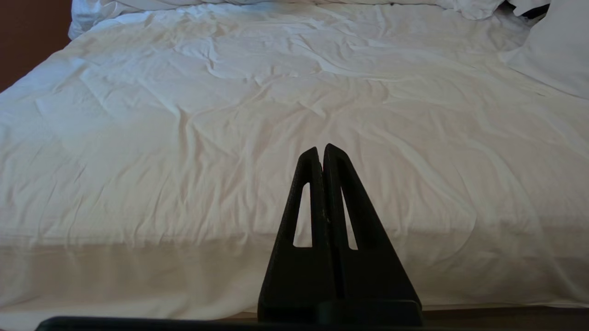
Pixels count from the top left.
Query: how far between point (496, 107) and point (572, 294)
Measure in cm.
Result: About 36.6 cm, straight-line.
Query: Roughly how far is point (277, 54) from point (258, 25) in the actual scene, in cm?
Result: Around 24.4 cm, point to point.
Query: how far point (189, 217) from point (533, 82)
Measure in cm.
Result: Just about 79.7 cm.
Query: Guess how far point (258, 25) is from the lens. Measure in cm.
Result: 101.9 cm, roughly.
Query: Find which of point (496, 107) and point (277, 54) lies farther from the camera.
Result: The farther one is point (277, 54).
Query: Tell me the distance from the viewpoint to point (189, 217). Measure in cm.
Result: 46.0 cm or so.
